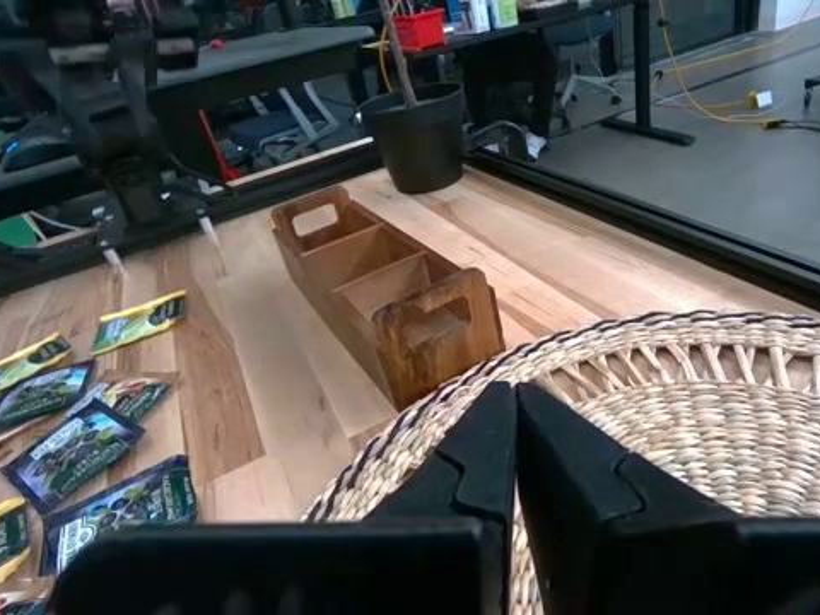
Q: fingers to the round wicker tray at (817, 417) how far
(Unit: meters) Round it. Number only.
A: 0.22
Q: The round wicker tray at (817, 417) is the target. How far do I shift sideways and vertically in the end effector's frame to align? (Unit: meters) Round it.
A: right 0.15 and down 0.08
